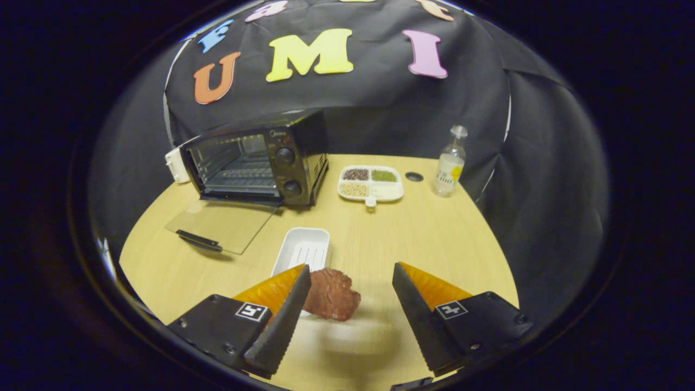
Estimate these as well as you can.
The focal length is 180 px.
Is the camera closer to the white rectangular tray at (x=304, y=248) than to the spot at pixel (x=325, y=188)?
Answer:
yes
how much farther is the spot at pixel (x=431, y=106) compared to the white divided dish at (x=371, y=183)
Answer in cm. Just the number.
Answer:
11.2
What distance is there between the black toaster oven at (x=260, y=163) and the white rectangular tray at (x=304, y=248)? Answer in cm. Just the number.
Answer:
36.0
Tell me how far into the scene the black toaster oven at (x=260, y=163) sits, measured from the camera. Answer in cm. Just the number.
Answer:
47.0
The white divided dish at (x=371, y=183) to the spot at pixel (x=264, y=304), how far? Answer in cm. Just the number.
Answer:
38.1
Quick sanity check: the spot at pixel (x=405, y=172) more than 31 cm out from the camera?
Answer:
yes
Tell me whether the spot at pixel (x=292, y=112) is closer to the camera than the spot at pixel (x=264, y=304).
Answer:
no
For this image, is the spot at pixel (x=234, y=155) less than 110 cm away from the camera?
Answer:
yes
